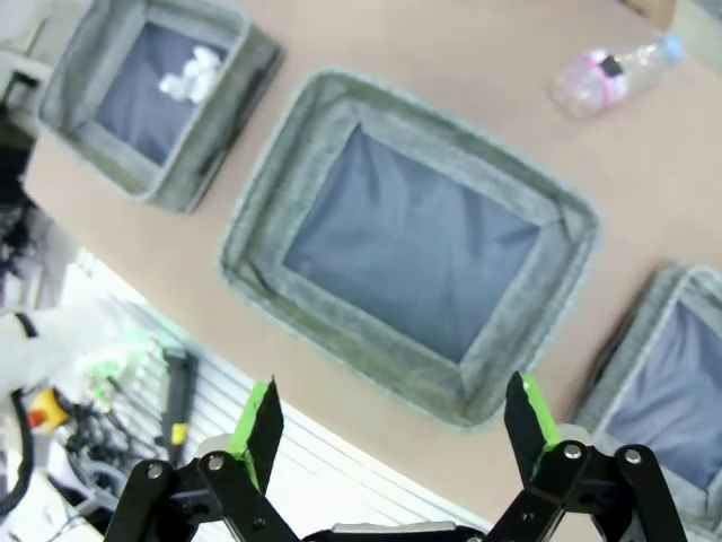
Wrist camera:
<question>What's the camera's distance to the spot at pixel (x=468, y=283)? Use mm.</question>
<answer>Maybe 385 mm.</answer>
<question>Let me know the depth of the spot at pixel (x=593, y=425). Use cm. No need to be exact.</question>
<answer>It's roughly 31 cm from the lens.</answer>
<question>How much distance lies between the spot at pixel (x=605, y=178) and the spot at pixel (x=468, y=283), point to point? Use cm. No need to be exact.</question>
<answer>18 cm or so.</answer>
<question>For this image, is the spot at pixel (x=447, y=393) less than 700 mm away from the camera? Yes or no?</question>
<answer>yes</answer>
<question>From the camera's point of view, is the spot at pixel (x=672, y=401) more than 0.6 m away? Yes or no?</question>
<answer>no</answer>
